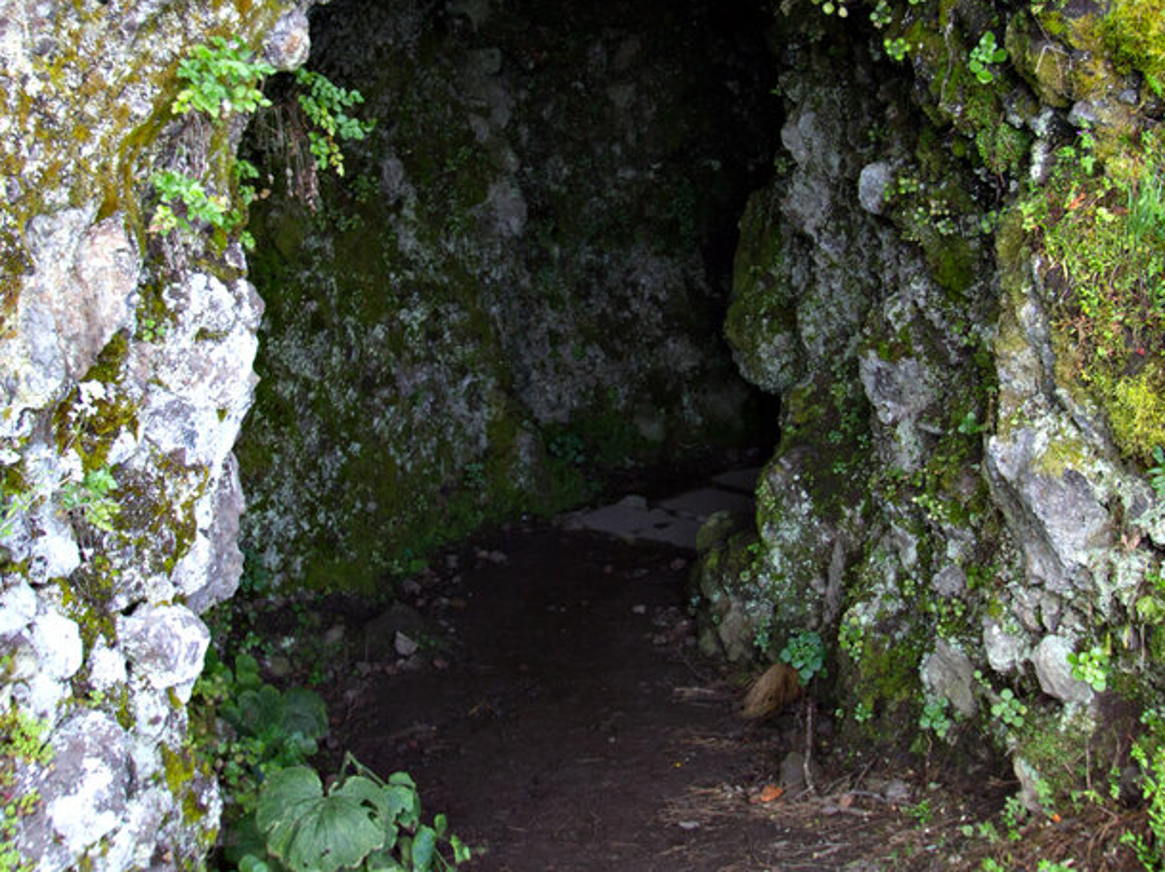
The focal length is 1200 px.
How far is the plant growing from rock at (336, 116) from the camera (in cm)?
387.3
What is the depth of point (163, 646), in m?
3.09
